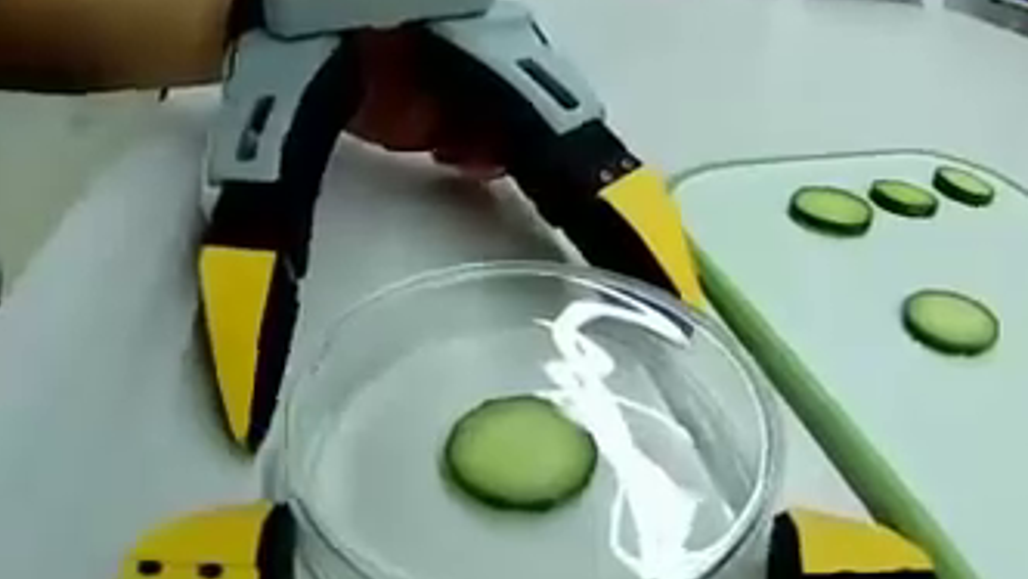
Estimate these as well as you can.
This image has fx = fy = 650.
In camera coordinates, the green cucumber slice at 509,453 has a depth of 0.13 m.
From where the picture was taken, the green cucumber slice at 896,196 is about 0.24 m away.
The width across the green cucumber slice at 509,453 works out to 0.03 m.
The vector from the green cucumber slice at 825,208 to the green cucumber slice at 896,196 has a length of 0.04 m.
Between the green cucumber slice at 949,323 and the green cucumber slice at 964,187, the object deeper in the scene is the green cucumber slice at 964,187.
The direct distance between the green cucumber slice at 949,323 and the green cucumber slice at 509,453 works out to 0.14 m.
